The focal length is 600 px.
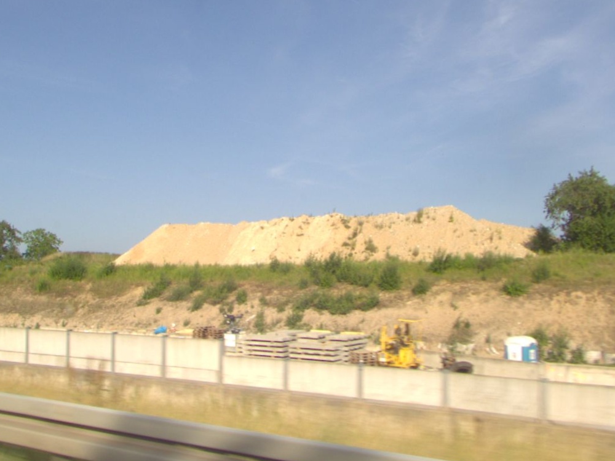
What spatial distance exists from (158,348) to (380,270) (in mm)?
33628

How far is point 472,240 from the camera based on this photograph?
209 ft

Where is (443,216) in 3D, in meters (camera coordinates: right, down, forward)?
(14.79, -1.37, 68.37)

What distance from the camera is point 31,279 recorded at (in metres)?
65.8

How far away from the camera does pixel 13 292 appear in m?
63.4

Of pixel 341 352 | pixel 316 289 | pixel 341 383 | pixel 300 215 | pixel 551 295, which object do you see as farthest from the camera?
pixel 300 215

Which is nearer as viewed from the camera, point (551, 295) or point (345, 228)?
point (551, 295)

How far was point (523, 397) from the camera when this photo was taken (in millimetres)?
15657

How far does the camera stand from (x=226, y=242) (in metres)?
77.0

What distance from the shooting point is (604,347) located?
37402 mm

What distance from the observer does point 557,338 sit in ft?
126

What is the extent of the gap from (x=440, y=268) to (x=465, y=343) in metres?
10.4

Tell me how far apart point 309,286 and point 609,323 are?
77.7 feet

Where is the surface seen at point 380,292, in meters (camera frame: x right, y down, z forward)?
(5.90, 4.87, 49.66)

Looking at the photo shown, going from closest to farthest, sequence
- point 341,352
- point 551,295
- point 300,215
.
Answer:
point 341,352, point 551,295, point 300,215

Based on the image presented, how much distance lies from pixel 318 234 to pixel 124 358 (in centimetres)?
5183

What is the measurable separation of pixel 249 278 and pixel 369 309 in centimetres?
1480

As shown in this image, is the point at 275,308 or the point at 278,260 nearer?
the point at 275,308

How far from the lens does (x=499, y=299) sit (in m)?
44.6

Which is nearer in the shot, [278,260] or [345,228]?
[278,260]

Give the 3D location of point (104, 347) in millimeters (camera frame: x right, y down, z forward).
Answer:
(-7854, 4353, 22530)

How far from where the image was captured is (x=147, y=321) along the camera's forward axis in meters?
54.5

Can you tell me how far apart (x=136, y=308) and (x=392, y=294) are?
2503cm
